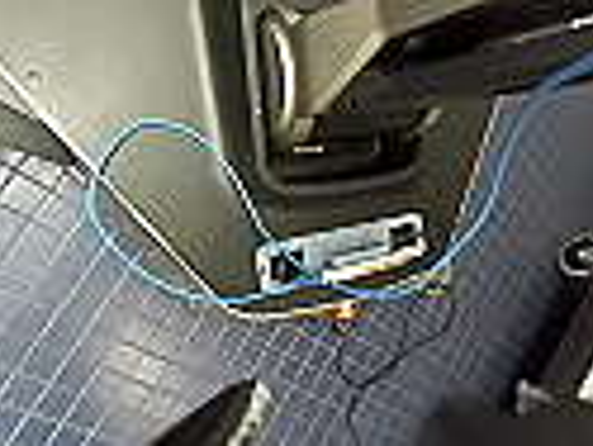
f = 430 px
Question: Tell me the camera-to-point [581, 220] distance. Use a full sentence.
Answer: In this image, the depth of point [581, 220] is roughly 124.1 centimetres.

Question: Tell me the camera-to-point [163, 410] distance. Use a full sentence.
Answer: In this image, the depth of point [163, 410] is roughly 75.8 centimetres.

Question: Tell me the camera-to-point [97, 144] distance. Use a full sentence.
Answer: In this image, the depth of point [97, 144] is roughly 36.7 centimetres.

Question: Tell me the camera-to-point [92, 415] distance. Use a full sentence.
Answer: In this image, the depth of point [92, 415] is roughly 70.3 centimetres.

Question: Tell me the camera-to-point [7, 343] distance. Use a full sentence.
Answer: In this image, the depth of point [7, 343] is roughly 63.2 centimetres.

